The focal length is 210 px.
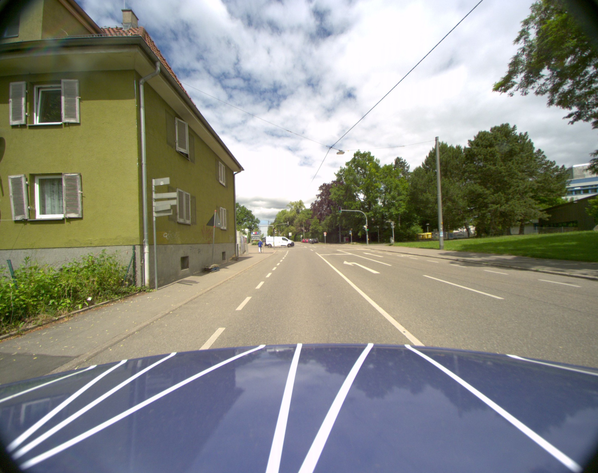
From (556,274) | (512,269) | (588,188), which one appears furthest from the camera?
(588,188)

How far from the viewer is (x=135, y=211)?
607cm

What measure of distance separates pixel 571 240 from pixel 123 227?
2665 cm

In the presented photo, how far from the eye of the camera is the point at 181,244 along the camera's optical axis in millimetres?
8257

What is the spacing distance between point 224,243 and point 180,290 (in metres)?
6.11

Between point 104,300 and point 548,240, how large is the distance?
27.2m

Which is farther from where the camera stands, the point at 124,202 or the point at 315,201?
the point at 315,201

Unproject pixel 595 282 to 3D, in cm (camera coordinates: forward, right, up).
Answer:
(665, 934, -137)

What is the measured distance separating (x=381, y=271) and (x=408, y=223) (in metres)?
50.3

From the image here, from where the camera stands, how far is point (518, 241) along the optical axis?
1784 centimetres

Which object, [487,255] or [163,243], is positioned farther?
[487,255]

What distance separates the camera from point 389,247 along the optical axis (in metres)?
26.1

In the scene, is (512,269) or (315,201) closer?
(512,269)

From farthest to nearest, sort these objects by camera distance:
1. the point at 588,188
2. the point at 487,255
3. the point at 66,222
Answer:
the point at 588,188, the point at 487,255, the point at 66,222

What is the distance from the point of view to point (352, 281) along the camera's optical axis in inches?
307

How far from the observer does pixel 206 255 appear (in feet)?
34.5

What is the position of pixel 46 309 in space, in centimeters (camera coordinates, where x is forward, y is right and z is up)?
(409, -494, -138)

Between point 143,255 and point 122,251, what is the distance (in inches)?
21.4

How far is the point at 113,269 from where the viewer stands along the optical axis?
556 cm

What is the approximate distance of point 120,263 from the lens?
5943 mm

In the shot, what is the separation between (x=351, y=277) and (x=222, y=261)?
25.9ft

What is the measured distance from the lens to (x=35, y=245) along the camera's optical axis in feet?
19.8

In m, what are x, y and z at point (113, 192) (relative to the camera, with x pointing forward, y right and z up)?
(6.04, -5.35, 1.34)
